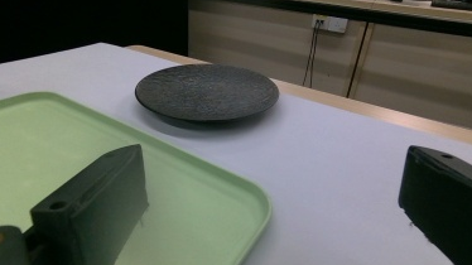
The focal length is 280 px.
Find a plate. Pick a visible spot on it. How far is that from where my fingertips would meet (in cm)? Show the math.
Where the fingertips would meet: at (268, 153), depth ≈ 11.2 cm
Plate: at (197, 92), depth ≈ 43.2 cm
Forward = object depth - fingertip depth = 43.2 - 11.2 = 32.0 cm
Right of the fingertips ≈ -8.6 cm
Down from the fingertips ≈ -7.6 cm
Total distance = √(forward² + right² + down²) = √(32.0² + (-8.6)² + (-7.6)²) = 34.0 cm
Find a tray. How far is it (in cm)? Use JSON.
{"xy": [46, 135], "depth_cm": 30.8}
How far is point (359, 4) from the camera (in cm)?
115.2
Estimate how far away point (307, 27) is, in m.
1.42
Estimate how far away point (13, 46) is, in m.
0.77
